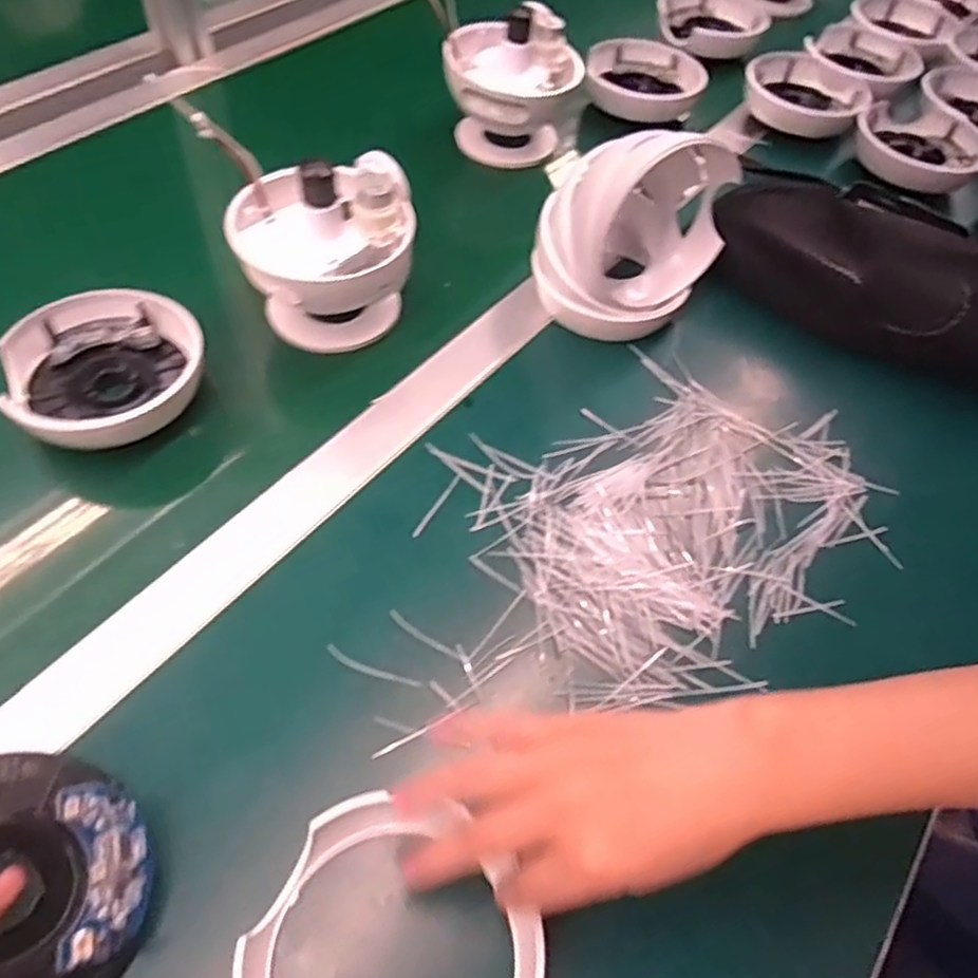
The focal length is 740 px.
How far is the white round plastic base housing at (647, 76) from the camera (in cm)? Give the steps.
Endpoints: (585, 79), (709, 79)
Real span ≈ 12.2 cm
Span in pixels = 709 - 585 = 124 px
Depth = focal length × real span / span in pixels = 740 × 12.2 / 124 = 72.8 cm
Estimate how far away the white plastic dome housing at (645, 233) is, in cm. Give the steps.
Endpoints: (533, 247), (723, 247)
Real span ≈ 13.2 cm
Span in pixels = 723 - 533 = 190 px
Depth = focal length × real span / span in pixels = 740 × 13.2 / 190 = 51.4 cm
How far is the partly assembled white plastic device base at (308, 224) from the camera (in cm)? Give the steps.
Endpoints: (173, 99), (388, 331)
Real span ≈ 21.7 cm
Span in pixels = √((388 - 173)² + (331 - 99)²) = 316 px
Depth = focal length × real span / span in pixels = 740 × 21.7 / 316 = 50.8 cm
